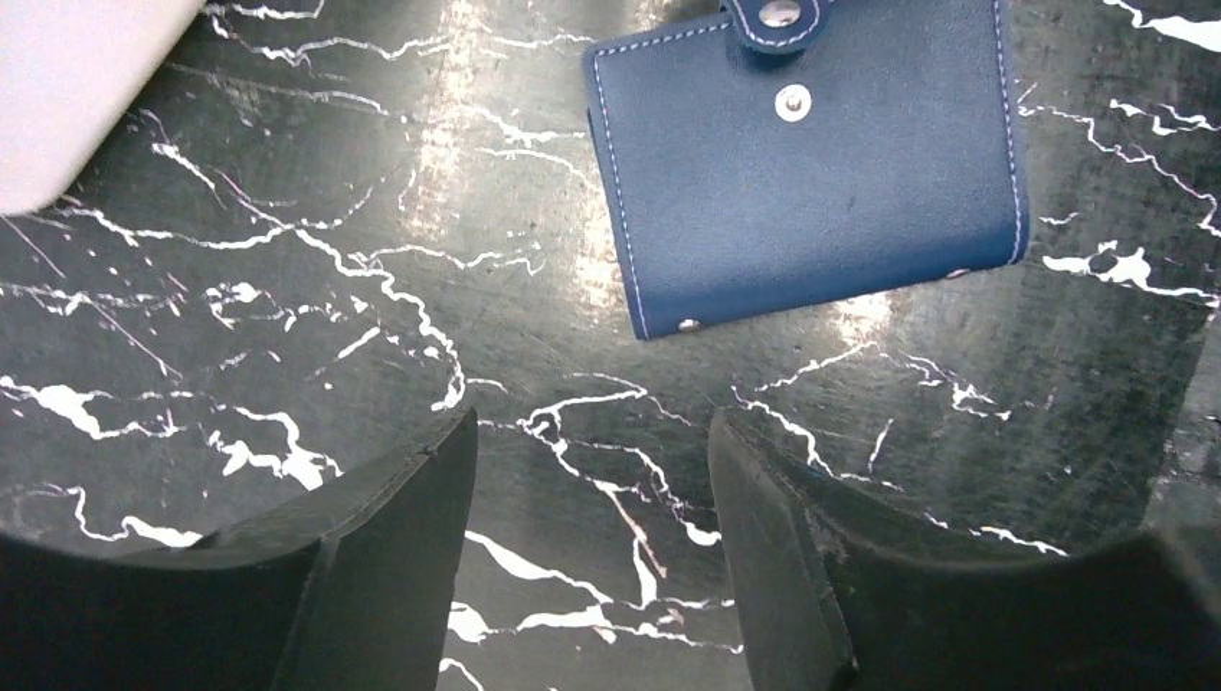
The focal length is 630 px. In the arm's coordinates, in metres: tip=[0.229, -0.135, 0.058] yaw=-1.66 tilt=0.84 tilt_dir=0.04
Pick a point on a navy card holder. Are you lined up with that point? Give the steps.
Navy card holder: at (802, 121)
Spot straight below the gripper: (611, 401)
Error right in the image ≈ 0.052 m
Error up in the image ≈ 0.076 m
Image right, in the arm's axes = (cos(yaw), sin(yaw)) = (cos(-1.66), sin(-1.66)) = (-0.089, -0.996)
Image up, in the arm's axes = (-sin(yaw), cos(yaw)) = (0.996, -0.089)
Move = error right × image right + error up × image up = 0.052 × (-0.089, -0.996) + 0.076 × (0.996, -0.089) = (0.071, -0.059) m
Target = tip + move = (0.229, -0.135) + (0.071, -0.059) = (0.300, -0.194) m
Length of the move = √(0.071² + (-0.059)²) = 0.092 m
Lined up (within 0.02 m)? 0.092 ≥ 0.02, so no
